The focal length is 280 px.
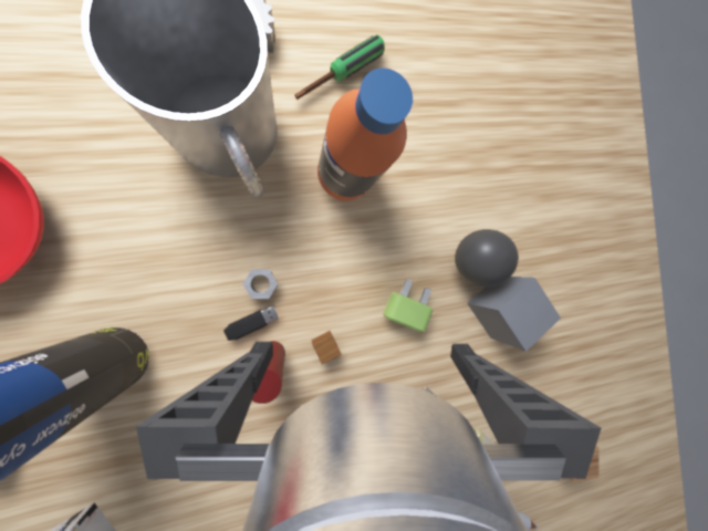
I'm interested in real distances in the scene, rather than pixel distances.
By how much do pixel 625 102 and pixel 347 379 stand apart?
1.540 ft

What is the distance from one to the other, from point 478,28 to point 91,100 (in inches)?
15.01

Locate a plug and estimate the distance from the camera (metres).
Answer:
(409, 309), 0.270 metres

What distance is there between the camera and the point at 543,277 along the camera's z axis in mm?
327

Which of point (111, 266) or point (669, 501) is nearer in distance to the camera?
point (111, 266)

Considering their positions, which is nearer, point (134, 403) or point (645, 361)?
point (134, 403)

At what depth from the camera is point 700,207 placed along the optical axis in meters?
1.412

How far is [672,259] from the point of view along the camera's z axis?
1.372m

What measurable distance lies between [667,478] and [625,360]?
17.0 centimetres

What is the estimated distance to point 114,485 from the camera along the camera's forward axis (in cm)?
23.9

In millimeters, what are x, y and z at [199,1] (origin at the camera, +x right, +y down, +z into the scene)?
(-99, -169, 182)

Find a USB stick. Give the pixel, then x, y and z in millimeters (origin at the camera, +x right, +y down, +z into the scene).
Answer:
(250, 323), at (-92, 51, 252)

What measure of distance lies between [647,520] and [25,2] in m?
0.833

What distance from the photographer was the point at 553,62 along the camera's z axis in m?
0.330

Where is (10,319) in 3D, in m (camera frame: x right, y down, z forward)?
(-0.271, 0.042, 0.225)

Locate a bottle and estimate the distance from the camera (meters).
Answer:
(364, 134), 0.170 meters

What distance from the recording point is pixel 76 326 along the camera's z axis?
0.768 ft

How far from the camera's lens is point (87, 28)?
0.148 metres

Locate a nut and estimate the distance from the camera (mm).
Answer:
(253, 290), 252 mm

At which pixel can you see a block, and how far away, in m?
[325, 347], 0.256 m

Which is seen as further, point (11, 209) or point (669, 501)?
point (669, 501)

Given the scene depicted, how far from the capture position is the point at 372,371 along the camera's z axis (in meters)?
0.285

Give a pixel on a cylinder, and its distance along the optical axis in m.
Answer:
[272,376], 0.193 m
